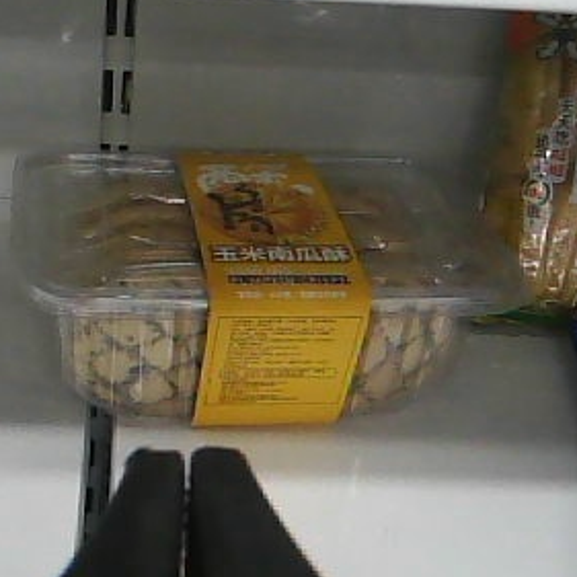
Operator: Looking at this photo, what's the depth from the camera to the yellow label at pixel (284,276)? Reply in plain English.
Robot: From the lens, the yellow label at pixel (284,276) is about 0.452 metres away.
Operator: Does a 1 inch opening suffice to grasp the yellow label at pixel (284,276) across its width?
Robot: no
